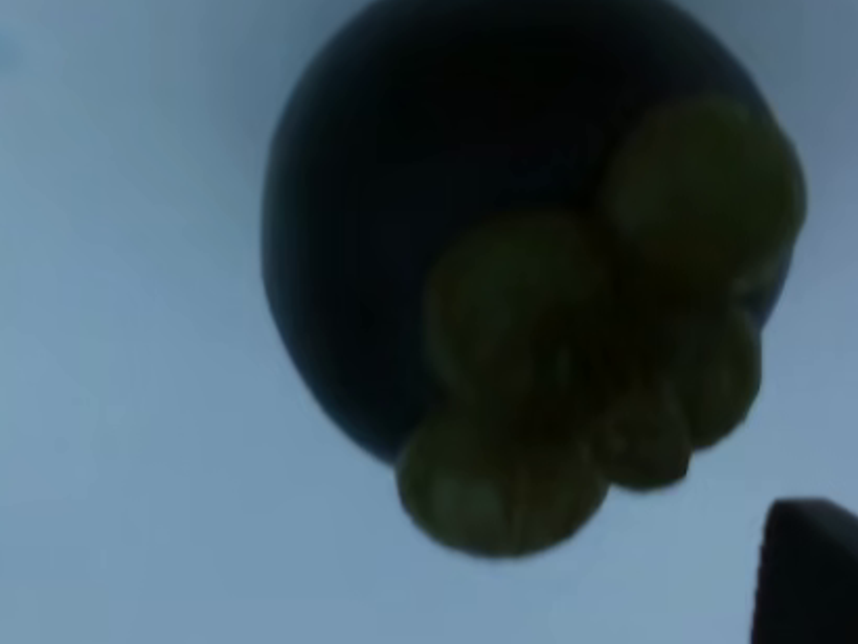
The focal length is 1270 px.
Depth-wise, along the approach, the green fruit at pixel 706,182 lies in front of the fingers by 3 cm.
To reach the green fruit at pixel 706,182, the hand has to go right.
